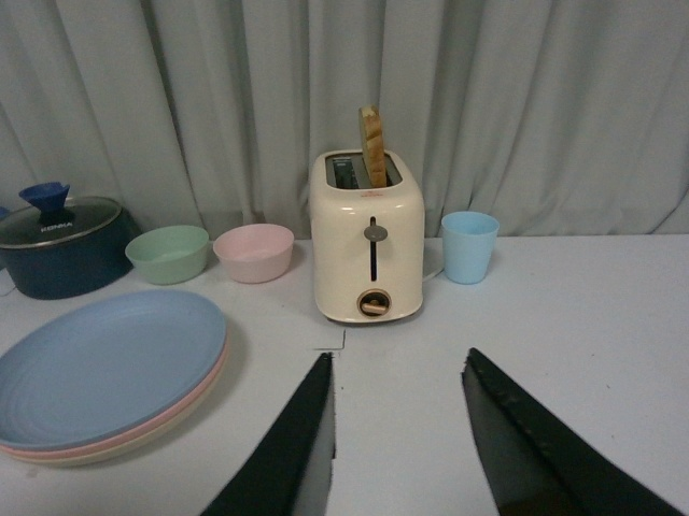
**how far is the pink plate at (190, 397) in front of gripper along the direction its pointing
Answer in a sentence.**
The fingertips would draw even with the pink plate at (190, 397) after a forward move of 19.2 centimeters.

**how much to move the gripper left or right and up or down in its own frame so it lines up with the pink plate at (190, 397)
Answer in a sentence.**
To center the pink plate at (190, 397) on the tool axis, the gripper moves 14.6 centimeters left and 22.3 centimeters down.

